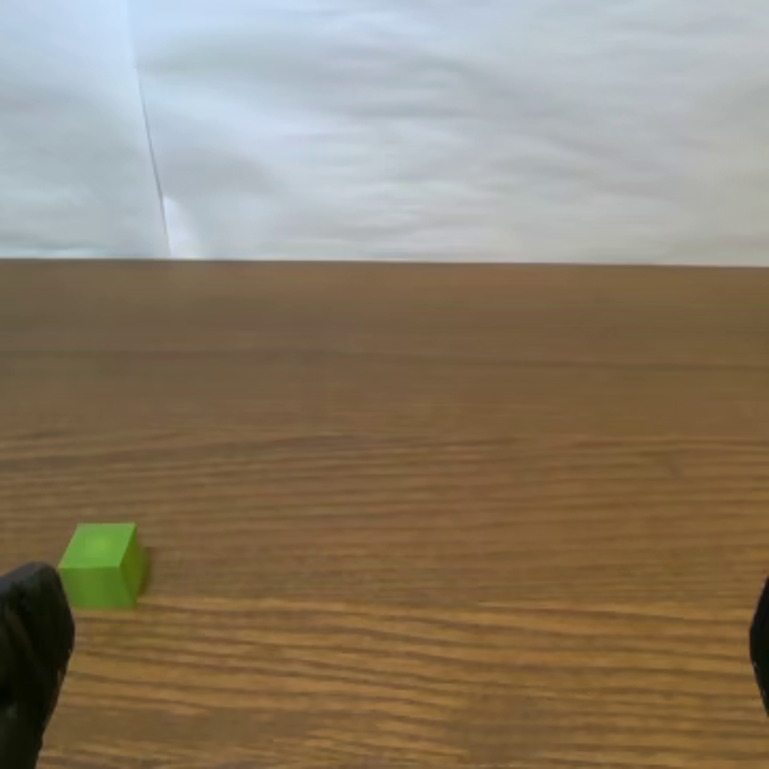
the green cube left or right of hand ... Left.
